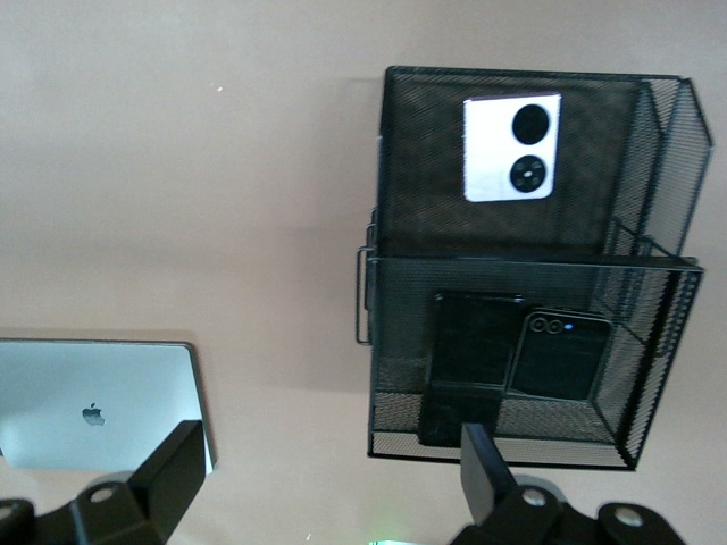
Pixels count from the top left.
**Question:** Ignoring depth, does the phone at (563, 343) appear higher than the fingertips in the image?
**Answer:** yes

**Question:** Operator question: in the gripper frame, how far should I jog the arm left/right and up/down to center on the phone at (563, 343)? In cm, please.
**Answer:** right: 17.7 cm; down: 2.1 cm

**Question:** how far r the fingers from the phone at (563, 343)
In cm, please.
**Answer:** 26.6 cm

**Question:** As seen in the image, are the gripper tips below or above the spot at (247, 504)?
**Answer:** above

